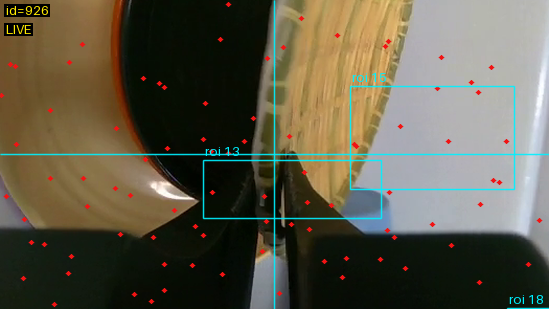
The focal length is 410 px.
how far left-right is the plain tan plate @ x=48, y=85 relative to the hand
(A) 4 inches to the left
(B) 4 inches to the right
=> A
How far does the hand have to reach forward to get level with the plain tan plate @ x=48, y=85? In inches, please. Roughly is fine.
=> 1 inch
